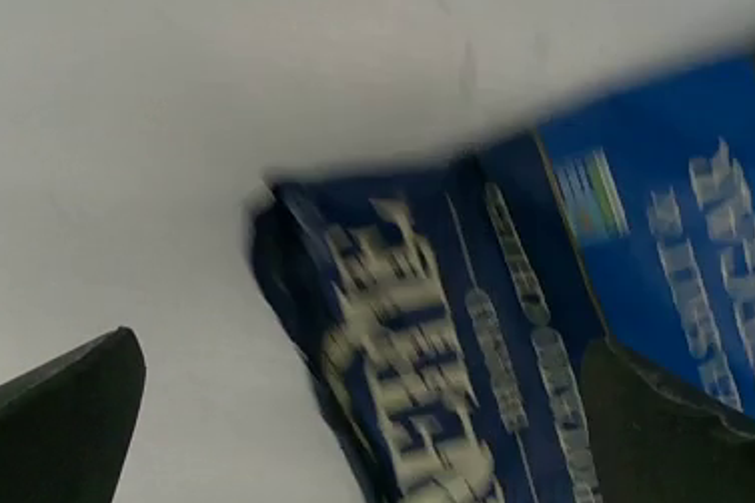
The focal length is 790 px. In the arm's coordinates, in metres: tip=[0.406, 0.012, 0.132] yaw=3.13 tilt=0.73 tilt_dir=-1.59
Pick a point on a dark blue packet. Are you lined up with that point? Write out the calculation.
Dark blue packet: at (727, 215)
Where the gripper would land if lowered vertically: (370, 283)
Gap right in the image ≈ 0.096 m
Gap up in the image ≈ 0.022 m
Image right, in the arm's axes = (cos(yaw), sin(yaw)) = (cos(3.13), sin(3.13)) = (-1.000, 0.012)
Image up, in the arm's axes = (-sin(yaw), cos(yaw)) = (-0.012, -1.000)
Move = gap right × image right + gap up × image up = 0.096 × (-1.000, 0.012) + 0.022 × (-0.012, -1.000) = (-0.096, -0.021) m
Target = tip + move = (0.406, 0.012) + (-0.096, -0.021) = (0.310, -0.009) m
Length of the move = √((-0.096)² + (-0.021)²) = 0.098 m
Lined up (within 0.02 m)? 0.098 ≥ 0.02, so no
